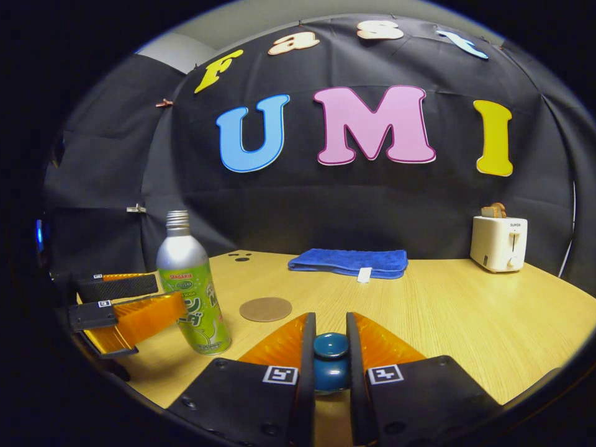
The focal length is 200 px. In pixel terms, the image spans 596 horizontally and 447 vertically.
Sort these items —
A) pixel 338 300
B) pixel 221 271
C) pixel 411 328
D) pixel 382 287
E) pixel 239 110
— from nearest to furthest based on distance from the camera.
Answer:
pixel 411 328, pixel 338 300, pixel 382 287, pixel 221 271, pixel 239 110

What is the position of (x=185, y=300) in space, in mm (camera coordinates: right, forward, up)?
(-121, 171, -88)

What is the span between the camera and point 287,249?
31.87 inches

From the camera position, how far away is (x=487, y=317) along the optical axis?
17.7cm

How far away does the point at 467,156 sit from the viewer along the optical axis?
429mm

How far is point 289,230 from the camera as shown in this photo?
773 mm

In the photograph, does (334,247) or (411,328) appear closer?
(411,328)

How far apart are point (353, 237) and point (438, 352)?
54.7cm

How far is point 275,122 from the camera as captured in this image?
0.643m

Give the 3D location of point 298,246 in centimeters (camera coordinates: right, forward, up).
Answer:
(0.0, 78.4, -10.2)

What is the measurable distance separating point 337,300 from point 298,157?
0.529 meters

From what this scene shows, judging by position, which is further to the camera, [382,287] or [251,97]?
[251,97]

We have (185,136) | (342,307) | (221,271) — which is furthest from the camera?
(185,136)

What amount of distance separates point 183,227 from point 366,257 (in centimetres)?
55.6

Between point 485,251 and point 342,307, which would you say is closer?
point 342,307

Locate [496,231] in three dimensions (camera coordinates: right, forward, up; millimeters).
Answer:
(514, 324, -21)

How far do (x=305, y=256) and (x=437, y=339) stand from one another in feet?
1.809

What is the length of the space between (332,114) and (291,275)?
599 millimetres

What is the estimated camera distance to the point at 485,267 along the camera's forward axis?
0.367 m

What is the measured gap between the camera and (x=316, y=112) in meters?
0.584

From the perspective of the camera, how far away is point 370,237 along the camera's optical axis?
659 millimetres

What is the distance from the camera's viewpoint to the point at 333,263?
23.60 inches

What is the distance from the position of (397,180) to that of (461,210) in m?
0.258
